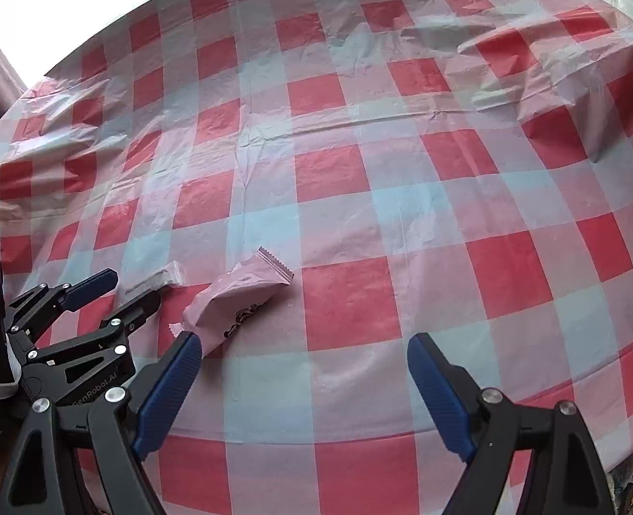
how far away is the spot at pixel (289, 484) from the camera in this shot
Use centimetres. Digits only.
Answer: 13.3
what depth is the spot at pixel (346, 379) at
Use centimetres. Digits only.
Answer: 15.8
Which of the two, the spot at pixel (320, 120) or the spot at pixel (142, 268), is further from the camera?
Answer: spot at pixel (320, 120)
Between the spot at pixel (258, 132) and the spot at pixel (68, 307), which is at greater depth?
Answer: spot at pixel (258, 132)
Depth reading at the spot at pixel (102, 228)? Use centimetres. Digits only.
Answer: 25.7
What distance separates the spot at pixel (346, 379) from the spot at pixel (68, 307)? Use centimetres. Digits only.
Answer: 20.6
